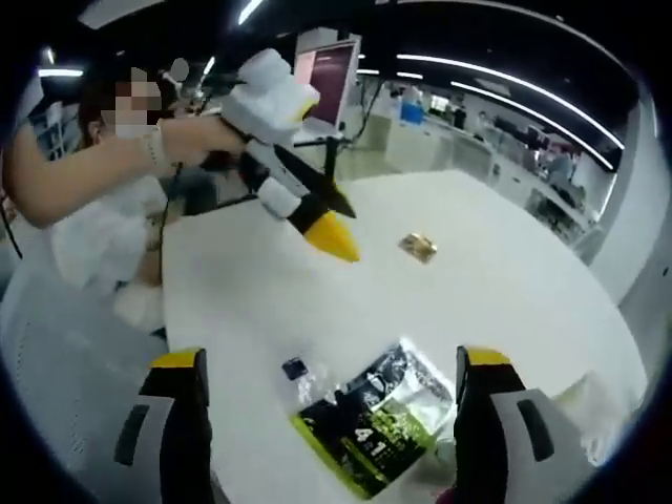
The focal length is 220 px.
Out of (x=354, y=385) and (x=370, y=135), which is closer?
(x=354, y=385)

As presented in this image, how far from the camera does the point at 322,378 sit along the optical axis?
0.671 feet

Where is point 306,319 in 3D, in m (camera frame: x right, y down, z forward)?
(-0.032, 0.080, 0.259)

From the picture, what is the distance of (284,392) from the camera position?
0.19 m

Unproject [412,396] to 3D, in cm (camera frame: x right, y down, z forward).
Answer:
(8.4, 15.2, 18.9)

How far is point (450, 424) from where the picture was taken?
160 millimetres

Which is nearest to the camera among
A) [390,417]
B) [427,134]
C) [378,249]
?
[390,417]

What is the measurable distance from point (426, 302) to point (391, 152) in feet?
9.35

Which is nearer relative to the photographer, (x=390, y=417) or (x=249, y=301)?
(x=390, y=417)

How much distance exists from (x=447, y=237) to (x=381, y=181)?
0.916 feet

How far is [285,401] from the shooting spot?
0.593 ft

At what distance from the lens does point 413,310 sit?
0.28 metres

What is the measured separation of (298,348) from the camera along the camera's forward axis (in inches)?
9.02

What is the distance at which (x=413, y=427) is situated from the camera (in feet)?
0.53

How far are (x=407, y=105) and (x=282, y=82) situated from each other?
9.865 ft

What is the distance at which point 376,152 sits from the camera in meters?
3.21

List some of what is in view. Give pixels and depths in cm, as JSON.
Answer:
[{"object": "dark blue square", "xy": [300, 370], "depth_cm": 20.8}, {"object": "black-and-green sachet", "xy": [383, 425], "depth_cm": 16.4}]

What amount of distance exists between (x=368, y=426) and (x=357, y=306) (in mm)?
154
